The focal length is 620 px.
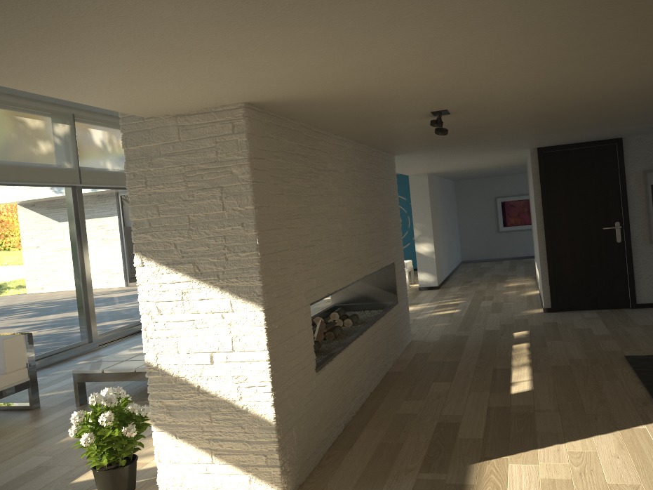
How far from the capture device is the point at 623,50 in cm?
262

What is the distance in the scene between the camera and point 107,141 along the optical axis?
8.40m

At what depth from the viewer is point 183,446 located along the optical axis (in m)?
3.18

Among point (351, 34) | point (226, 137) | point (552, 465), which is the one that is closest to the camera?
point (351, 34)

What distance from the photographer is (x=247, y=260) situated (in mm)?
3002

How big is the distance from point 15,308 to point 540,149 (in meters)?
6.16

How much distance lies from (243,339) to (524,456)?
1634mm

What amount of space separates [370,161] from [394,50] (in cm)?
315

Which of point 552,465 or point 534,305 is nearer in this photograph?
point 552,465

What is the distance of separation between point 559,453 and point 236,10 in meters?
2.83

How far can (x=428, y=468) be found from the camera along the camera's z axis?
3.30 metres

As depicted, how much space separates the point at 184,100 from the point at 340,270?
1.84 metres

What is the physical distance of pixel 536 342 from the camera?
5896 millimetres

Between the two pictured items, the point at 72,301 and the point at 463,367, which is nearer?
the point at 463,367

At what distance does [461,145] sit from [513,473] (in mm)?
3686

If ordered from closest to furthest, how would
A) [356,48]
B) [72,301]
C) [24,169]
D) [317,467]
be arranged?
[356,48], [317,467], [24,169], [72,301]

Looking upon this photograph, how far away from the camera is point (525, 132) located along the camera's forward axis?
17.9 ft

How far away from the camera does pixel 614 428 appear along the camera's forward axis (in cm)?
359

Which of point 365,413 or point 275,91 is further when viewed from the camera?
point 365,413

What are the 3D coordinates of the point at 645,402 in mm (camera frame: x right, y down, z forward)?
(2037, 1004, 3970)

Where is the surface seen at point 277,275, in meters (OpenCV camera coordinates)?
(-0.25, 0.16, 3.18)

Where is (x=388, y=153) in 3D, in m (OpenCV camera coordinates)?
(0.61, -0.91, 6.17)

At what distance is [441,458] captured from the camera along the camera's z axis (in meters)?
3.41
